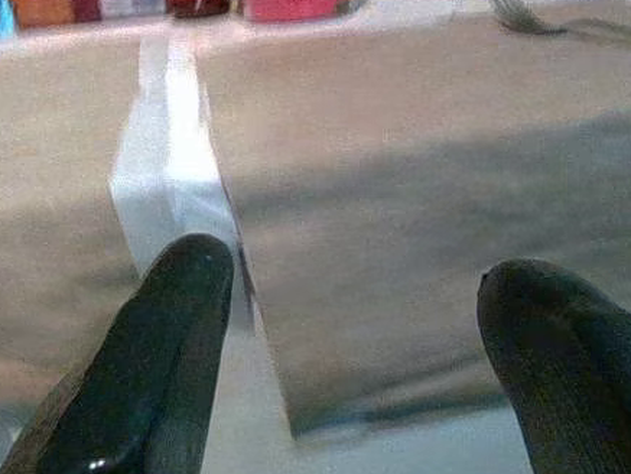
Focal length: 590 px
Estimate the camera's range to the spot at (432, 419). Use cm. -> 36.1
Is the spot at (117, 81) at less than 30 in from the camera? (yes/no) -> Yes
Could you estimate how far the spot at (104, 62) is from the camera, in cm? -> 43.2
